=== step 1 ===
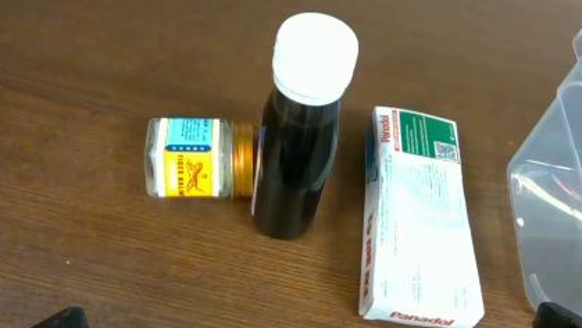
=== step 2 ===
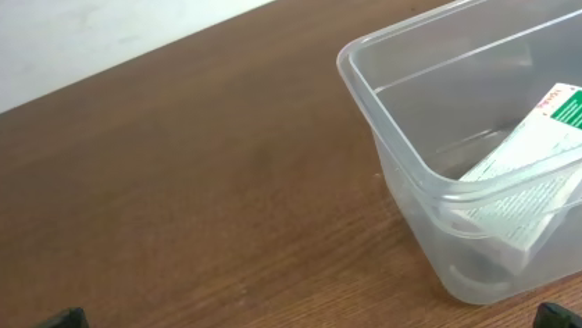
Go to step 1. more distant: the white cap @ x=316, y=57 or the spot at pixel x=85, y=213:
The spot at pixel x=85, y=213.
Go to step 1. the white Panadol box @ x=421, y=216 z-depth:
221 millimetres.
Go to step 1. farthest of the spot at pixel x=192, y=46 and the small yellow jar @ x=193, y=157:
The spot at pixel x=192, y=46.
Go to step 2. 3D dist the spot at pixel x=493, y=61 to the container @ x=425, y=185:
143 millimetres.
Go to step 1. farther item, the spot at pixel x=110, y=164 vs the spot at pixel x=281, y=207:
The spot at pixel x=110, y=164.
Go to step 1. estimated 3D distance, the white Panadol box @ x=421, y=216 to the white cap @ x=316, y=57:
105 millimetres.
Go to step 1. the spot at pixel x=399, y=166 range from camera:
238 millimetres.
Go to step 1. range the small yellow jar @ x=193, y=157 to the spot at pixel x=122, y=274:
64 millimetres.
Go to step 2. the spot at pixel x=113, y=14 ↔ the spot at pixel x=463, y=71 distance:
439 millimetres.
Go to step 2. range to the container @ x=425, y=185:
166 millimetres.
